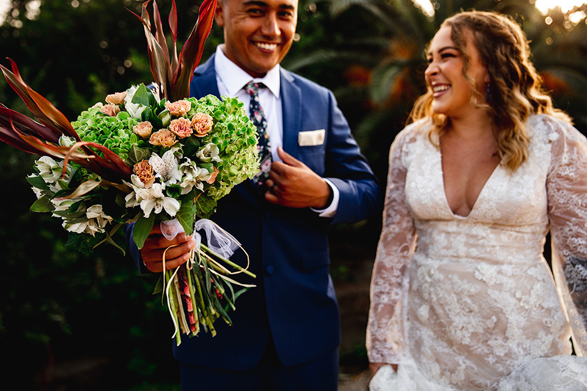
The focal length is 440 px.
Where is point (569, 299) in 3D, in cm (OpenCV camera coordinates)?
(132, 50, 209)

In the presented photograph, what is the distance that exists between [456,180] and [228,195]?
1180mm

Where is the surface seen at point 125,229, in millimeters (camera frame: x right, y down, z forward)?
(-897, 181, 2324)

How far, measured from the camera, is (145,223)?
59.6 inches

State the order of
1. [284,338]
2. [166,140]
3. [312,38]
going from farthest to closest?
[312,38] → [284,338] → [166,140]

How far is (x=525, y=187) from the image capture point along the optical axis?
2.08 meters

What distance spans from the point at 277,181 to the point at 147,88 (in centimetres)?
68

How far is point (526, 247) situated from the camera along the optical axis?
2.15m

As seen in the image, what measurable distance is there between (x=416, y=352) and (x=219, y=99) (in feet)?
5.47

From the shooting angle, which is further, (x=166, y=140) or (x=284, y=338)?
(x=284, y=338)

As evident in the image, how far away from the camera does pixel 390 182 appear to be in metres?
2.48

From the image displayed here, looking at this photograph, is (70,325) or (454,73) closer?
(454,73)

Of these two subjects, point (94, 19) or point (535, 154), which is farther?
point (94, 19)

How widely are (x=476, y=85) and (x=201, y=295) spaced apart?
5.67 ft

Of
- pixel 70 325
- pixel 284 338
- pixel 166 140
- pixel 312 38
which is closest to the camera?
pixel 166 140

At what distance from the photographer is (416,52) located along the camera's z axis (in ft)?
19.4

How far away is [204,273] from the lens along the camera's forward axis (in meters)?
1.84

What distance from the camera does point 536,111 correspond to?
7.70ft

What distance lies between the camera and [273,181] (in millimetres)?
2074

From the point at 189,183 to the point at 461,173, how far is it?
4.81ft

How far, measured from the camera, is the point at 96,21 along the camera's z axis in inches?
186

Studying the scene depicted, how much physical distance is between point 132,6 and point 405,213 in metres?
4.13

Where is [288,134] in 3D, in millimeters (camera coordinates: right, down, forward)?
(-26, -308, 2213)
